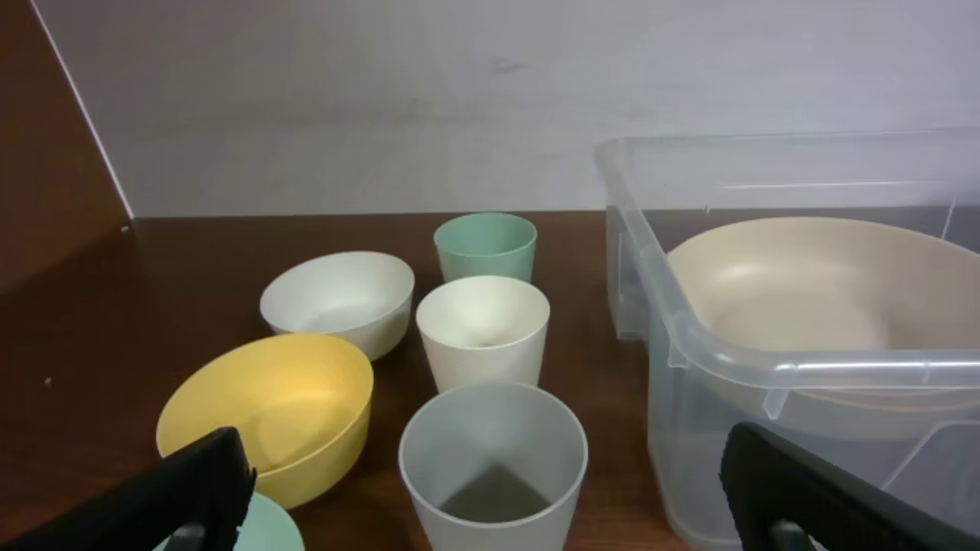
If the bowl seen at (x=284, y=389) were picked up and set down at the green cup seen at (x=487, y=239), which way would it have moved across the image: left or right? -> Right.
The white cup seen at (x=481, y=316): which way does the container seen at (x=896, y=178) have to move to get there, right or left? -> Left.
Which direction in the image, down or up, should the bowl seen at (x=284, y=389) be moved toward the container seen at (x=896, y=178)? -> Up.
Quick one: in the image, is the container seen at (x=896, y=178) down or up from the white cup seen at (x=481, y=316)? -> Up.
